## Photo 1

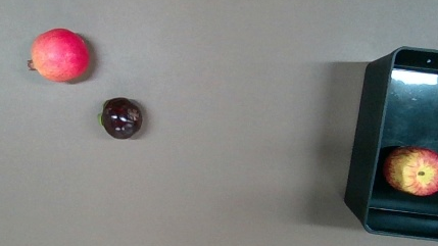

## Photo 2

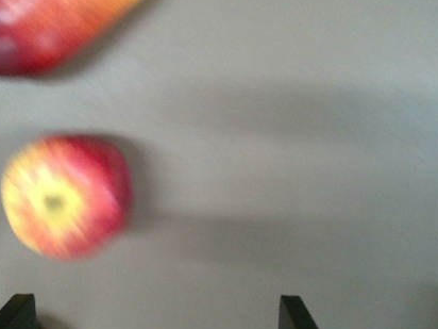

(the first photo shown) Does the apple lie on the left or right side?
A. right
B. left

A.

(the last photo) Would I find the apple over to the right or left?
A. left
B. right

A.

